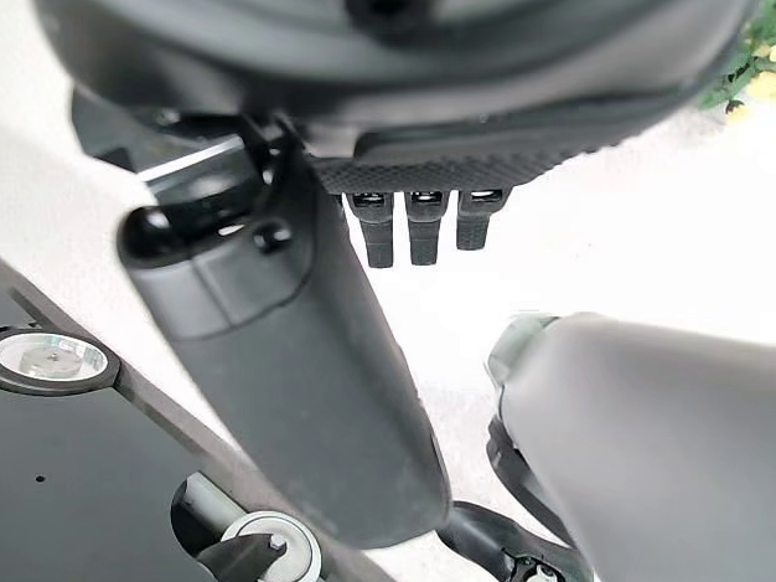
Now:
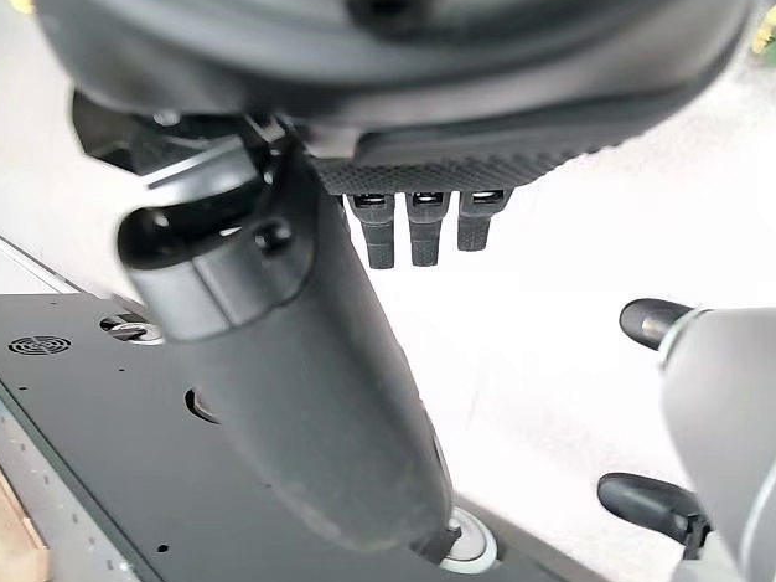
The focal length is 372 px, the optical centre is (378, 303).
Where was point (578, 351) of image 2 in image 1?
[449, 368]
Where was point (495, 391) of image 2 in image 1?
hidden
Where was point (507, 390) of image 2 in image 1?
hidden
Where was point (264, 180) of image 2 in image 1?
on the gripper
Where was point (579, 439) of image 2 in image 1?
hidden
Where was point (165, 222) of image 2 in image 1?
on the gripper
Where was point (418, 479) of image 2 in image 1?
on the gripper
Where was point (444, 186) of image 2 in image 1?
on the gripper
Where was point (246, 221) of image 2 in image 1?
on the gripper
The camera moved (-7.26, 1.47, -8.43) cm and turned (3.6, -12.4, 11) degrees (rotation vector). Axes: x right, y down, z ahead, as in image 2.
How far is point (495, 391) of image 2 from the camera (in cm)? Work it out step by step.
Same point in image 1: hidden, so can't triangulate
Estimated depth: about 57.0 cm
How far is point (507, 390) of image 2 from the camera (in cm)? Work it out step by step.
Same point in image 1: hidden, so can't triangulate
Estimated depth: about 56.0 cm
